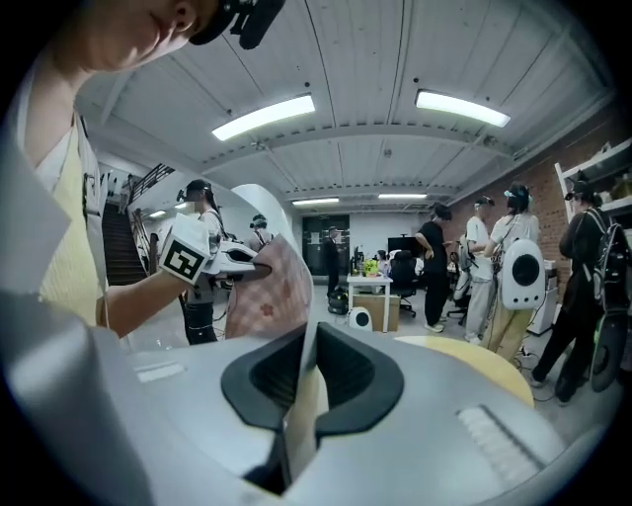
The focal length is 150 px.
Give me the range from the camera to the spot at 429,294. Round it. about 179 cm
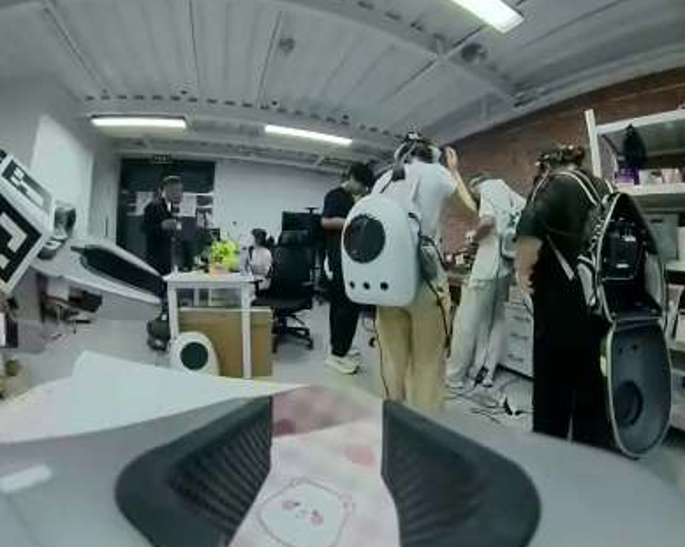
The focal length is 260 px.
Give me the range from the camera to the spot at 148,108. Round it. about 250 cm
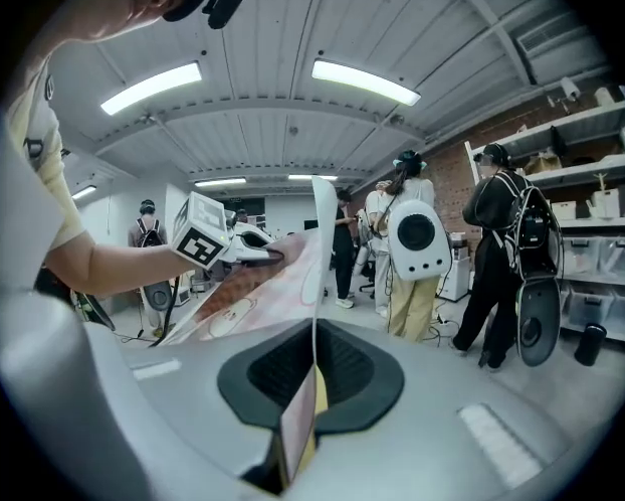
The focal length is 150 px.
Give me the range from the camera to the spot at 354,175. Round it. about 373 cm
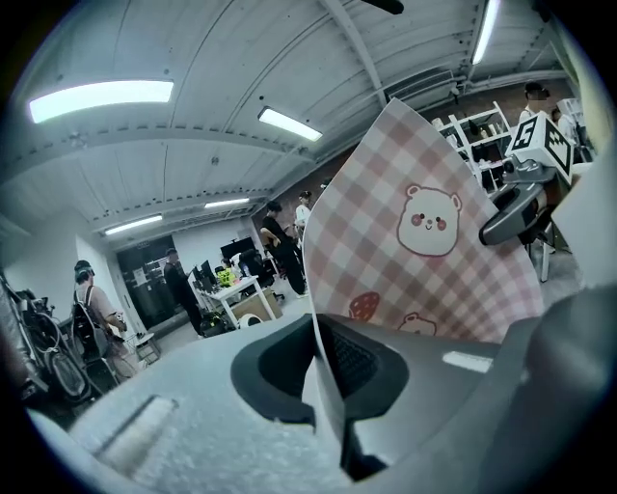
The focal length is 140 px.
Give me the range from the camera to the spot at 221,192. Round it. about 333 cm
